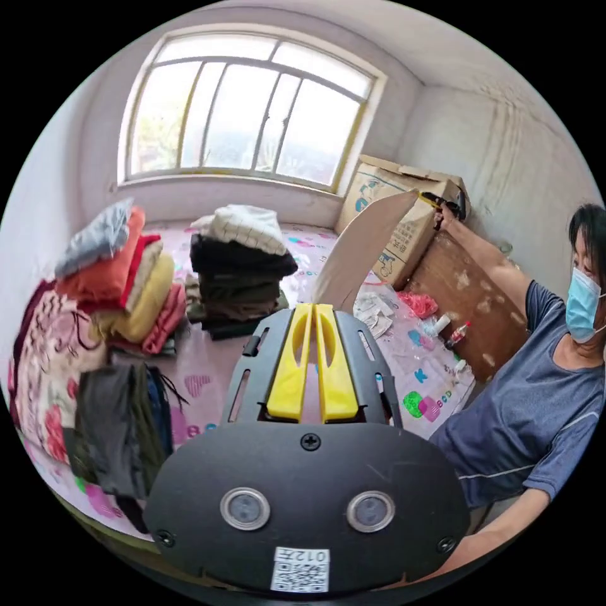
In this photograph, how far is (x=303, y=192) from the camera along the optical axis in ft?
6.21

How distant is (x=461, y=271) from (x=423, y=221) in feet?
1.70

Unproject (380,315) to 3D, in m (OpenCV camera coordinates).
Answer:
(0.537, 0.047, 1.214)

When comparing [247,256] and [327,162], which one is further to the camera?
[327,162]

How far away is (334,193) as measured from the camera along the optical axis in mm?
2175

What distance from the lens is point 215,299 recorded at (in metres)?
0.57

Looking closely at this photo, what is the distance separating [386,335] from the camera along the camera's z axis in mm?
1081

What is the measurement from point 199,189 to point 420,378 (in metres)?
2.45

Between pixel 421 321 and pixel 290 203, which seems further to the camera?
pixel 290 203

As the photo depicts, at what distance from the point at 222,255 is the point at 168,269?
0.33 meters

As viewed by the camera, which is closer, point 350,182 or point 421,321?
point 421,321

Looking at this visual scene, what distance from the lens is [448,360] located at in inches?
42.16

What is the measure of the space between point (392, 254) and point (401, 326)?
75.5cm

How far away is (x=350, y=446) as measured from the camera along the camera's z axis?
4.6 cm

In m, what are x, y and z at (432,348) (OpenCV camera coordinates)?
(0.945, 0.294, 1.113)

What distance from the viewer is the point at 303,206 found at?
201.4 centimetres

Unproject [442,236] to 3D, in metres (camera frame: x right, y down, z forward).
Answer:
(1.180, -0.627, 1.181)

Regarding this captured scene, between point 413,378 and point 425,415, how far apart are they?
0.762 feet

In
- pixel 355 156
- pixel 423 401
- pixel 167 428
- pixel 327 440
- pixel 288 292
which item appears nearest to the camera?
pixel 327 440

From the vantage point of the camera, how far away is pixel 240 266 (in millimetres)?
535

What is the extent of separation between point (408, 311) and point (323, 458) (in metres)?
1.60

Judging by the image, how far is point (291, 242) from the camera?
1.73 metres

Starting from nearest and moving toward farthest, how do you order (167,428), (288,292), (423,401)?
(167,428) → (423,401) → (288,292)
